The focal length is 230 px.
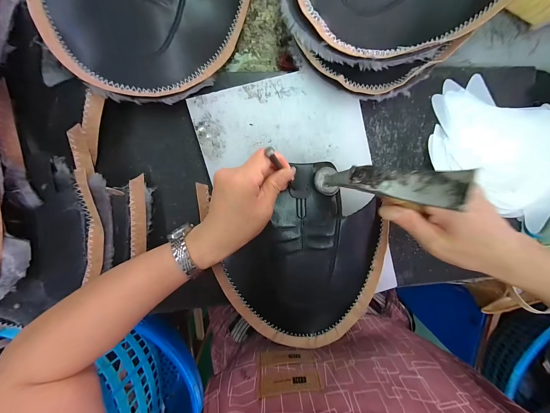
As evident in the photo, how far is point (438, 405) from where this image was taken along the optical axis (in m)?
0.195

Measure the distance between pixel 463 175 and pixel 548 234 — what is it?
0.393m

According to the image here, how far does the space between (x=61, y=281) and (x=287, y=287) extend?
0.887 ft

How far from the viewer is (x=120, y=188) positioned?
0.277 m

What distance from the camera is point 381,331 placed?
280 mm

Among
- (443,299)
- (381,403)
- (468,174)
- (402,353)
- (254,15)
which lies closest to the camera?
(468,174)

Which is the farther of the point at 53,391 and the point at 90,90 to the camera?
the point at 90,90

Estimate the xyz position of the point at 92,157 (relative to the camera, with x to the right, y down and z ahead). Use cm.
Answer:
(-21.4, -5.7, 27.1)

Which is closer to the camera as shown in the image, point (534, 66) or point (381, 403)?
point (381, 403)

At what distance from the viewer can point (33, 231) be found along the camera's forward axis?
0.259 m

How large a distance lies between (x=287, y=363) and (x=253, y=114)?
0.274 m

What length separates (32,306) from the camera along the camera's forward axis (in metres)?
0.288

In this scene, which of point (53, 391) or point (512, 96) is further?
point (512, 96)

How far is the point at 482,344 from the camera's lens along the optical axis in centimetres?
67.9

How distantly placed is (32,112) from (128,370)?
0.450 metres

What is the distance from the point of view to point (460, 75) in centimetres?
31.0

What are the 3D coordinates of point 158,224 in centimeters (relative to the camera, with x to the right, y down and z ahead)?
(-15.1, 2.3, 30.0)

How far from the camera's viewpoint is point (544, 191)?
12.60 inches

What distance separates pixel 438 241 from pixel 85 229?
14.10 inches

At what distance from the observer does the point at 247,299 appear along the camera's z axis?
29.0 centimetres

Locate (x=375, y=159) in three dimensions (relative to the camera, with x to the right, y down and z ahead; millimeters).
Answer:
(137, -64, 316)

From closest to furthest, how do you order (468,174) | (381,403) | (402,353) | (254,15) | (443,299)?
(468,174), (381,403), (402,353), (254,15), (443,299)

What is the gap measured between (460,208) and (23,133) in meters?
0.435
